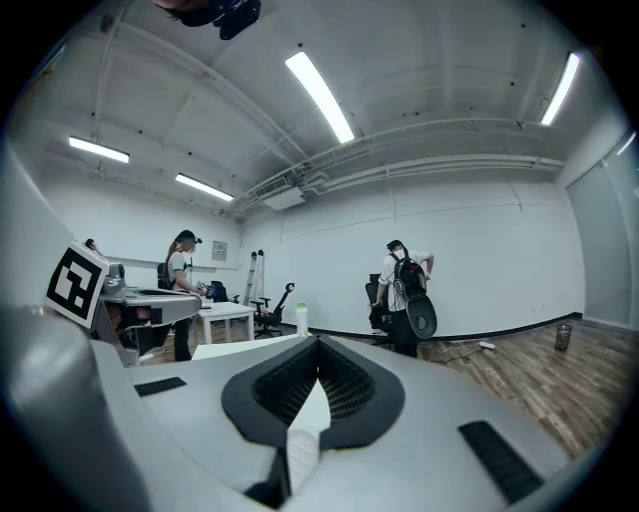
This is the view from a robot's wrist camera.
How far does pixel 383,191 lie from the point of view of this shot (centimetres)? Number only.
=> 260.8
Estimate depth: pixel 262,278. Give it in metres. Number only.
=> 3.789
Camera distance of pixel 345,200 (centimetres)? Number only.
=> 296.5
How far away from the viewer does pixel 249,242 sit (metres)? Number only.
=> 4.267
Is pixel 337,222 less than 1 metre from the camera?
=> nope
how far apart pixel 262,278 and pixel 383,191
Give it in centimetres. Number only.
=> 349.0
